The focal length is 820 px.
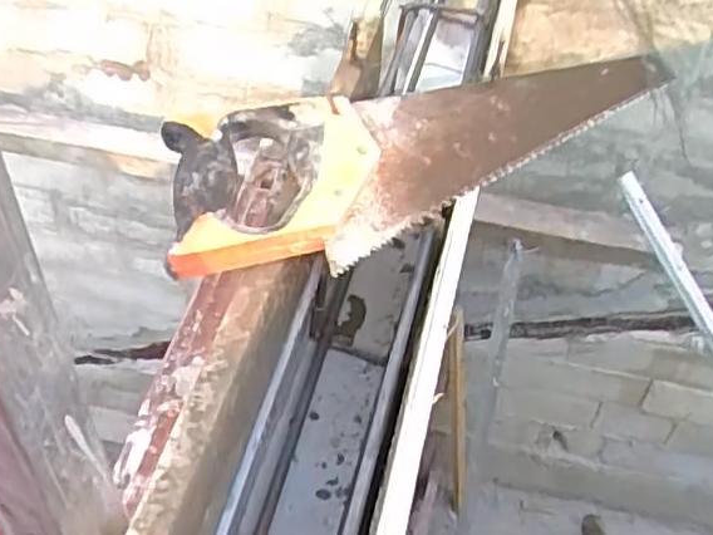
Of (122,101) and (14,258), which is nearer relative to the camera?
(14,258)

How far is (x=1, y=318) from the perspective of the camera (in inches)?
9.35

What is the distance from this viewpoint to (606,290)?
2720 mm

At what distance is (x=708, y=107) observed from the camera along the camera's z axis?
89.71 inches

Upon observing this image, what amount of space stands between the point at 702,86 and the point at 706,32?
6.93 inches

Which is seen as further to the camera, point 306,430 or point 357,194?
point 306,430

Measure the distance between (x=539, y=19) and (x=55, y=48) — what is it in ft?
4.621

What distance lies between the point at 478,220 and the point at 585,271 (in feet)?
2.372

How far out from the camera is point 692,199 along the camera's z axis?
8.252 ft

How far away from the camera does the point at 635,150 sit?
7.995 feet

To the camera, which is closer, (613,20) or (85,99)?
(613,20)

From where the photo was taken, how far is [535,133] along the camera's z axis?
55.9 cm

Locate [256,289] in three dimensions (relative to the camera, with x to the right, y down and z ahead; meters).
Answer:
(-0.054, 0.012, 0.442)

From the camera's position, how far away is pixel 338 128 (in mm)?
505

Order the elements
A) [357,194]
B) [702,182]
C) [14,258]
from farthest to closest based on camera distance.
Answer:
[702,182]
[357,194]
[14,258]

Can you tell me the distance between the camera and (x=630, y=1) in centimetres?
210.2

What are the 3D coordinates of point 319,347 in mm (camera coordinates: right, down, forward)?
(-27, 59, 601)

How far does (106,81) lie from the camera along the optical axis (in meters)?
2.472

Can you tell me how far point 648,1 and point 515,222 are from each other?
2.110 ft

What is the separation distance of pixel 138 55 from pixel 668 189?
1.627 metres

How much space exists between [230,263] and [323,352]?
0.605ft

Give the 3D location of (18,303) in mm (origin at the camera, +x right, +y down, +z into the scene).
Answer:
(-103, 11, 244)

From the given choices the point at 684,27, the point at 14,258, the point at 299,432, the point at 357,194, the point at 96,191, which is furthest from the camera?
the point at 96,191
